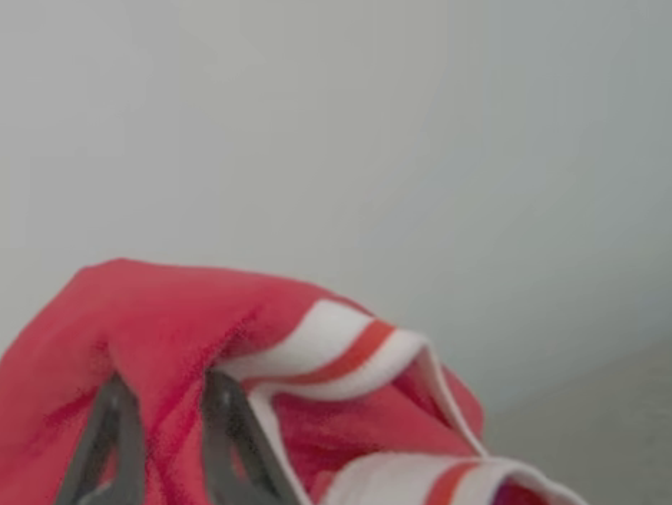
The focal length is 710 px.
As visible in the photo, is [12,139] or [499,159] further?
[499,159]

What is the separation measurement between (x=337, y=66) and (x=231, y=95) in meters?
0.080

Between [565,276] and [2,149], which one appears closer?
[2,149]

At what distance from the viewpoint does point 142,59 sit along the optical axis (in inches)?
17.22

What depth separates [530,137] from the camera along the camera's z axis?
63.1cm

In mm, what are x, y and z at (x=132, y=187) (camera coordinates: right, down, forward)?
(-142, -46, 483)

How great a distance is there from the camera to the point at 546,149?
64.6 cm

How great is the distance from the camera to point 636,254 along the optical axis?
0.765 m

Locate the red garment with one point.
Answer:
[152,307]

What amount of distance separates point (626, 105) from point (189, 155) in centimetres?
38.5

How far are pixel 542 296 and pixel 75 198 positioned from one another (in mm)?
464

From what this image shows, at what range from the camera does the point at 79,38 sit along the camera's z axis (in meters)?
0.410

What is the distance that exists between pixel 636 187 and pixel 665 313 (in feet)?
0.611

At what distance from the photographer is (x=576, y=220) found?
0.705 meters

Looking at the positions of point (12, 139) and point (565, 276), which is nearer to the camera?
point (12, 139)

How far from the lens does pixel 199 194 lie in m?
0.510

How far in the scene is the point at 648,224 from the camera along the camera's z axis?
29.56 inches

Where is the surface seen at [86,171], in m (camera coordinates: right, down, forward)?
(-0.168, -0.056, 0.460)
